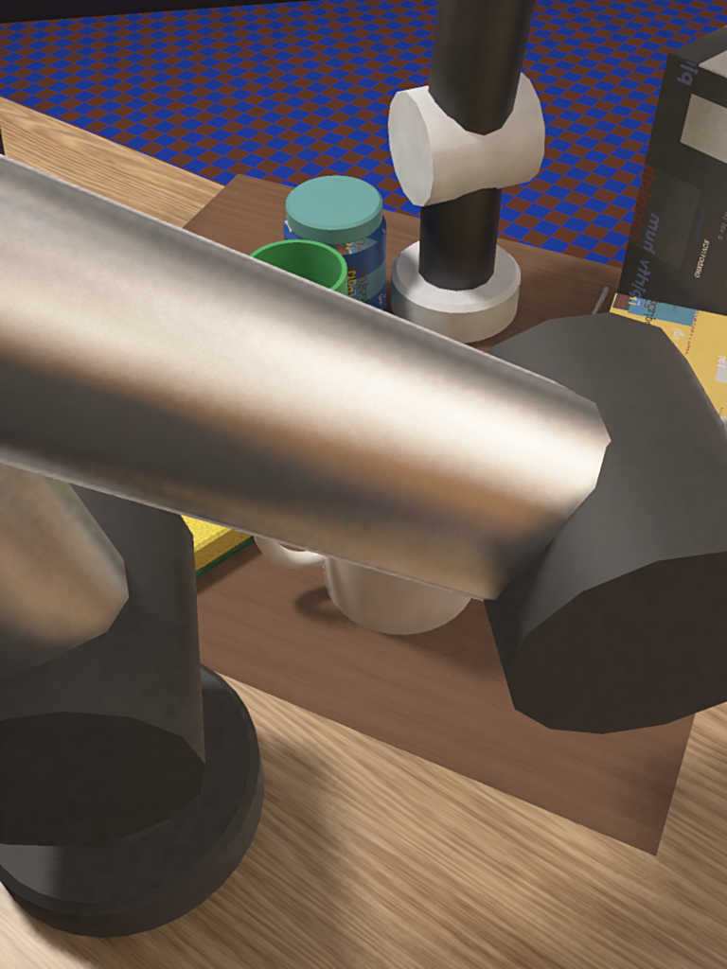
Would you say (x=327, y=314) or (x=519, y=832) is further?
(x=519, y=832)

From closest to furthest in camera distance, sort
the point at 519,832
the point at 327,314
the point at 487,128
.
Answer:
the point at 327,314, the point at 519,832, the point at 487,128

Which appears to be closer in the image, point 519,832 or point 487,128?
point 519,832

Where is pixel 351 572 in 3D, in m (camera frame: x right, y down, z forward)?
(-0.006, 0.046, 0.528)

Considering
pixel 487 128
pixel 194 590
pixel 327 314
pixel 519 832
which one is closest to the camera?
pixel 327 314

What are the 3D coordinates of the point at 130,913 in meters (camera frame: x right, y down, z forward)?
(-0.100, 0.183, 0.428)

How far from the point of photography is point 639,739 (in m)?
0.51

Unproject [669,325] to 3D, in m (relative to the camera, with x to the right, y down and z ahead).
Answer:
(0.194, -0.101, 0.635)

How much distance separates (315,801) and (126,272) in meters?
0.32

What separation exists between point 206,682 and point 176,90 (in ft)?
7.82

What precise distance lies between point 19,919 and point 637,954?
277mm

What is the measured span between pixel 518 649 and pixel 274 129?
7.627 feet

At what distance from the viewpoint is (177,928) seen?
450mm

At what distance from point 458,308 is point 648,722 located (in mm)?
402

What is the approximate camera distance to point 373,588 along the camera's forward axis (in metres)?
0.53

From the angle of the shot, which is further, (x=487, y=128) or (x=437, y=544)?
(x=487, y=128)

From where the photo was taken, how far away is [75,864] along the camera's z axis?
0.43 meters

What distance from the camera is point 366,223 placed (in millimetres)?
666

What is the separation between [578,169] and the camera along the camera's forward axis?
228.4 cm

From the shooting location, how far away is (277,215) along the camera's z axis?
2.752ft

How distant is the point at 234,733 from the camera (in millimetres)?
477

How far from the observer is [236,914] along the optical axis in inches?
17.89

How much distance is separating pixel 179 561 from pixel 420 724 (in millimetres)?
178
